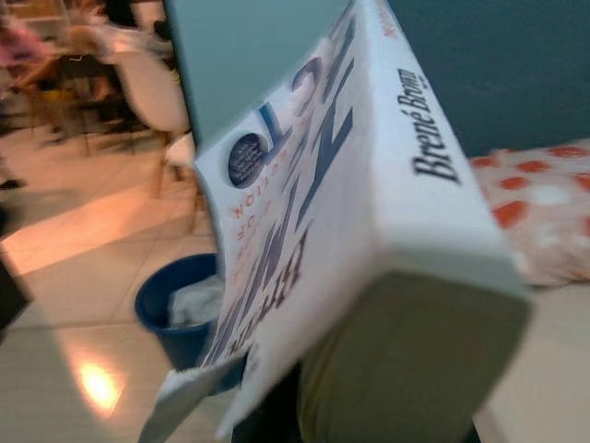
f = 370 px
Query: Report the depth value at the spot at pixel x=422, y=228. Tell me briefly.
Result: The depth of the spot at pixel x=422, y=228 is 4.8 centimetres.
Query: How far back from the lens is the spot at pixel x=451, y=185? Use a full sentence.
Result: The spot at pixel x=451, y=185 lies at roughly 5.7 centimetres from the camera.
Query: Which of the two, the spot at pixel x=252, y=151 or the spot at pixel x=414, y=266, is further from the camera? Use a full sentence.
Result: Of the pair the spot at pixel x=252, y=151 and the spot at pixel x=414, y=266, the one farther out is the spot at pixel x=252, y=151.
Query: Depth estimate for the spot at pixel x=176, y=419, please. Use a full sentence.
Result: The camera sees the spot at pixel x=176, y=419 at a depth of 9.5 centimetres.
